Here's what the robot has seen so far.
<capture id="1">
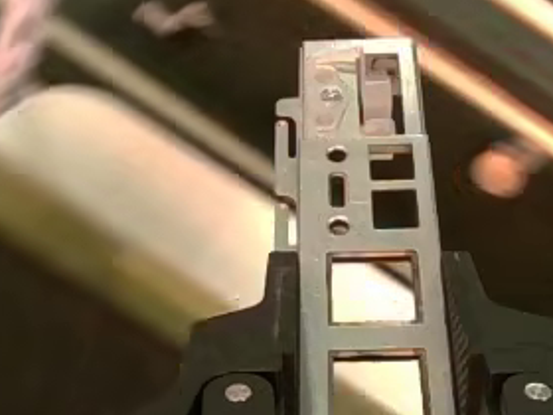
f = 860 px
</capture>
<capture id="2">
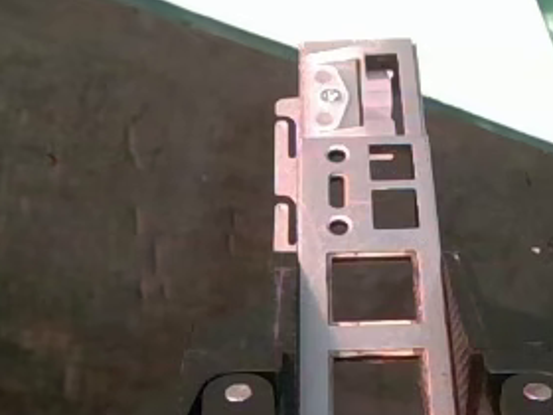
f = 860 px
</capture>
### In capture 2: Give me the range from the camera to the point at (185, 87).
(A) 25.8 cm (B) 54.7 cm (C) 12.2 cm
A

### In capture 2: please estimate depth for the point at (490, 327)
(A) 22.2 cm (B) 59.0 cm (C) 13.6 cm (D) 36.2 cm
C

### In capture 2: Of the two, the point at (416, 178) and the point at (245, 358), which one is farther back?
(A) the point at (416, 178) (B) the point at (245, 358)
A

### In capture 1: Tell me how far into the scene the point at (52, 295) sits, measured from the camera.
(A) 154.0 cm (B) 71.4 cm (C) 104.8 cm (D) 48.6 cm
D

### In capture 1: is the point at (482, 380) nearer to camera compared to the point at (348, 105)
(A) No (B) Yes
B

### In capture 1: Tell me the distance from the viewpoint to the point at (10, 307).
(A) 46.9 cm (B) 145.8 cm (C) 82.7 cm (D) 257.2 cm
A

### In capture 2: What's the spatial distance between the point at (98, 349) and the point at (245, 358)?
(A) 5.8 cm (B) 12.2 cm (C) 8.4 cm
C

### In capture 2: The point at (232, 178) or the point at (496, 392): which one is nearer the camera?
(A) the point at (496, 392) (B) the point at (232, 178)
A

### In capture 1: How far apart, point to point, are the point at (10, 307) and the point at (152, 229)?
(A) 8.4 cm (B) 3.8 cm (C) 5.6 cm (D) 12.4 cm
D

